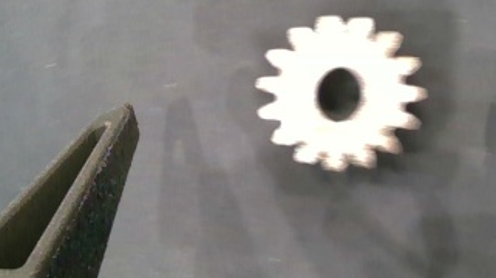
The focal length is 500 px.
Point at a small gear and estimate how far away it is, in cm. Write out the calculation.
Location: (339, 122)
Endpoints: (275, 99), (412, 85)
Apparent size = sqrt((412 - 275)**2 + (99 - 85)**2) = 138 px
Actual size ~ 3.9 cm
Depth = focal length * actual size / apparent size = 500 * 3.9 / 138 = 14.1 cm
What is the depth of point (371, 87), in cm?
14.2
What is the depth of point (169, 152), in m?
0.170
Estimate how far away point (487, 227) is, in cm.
16.5
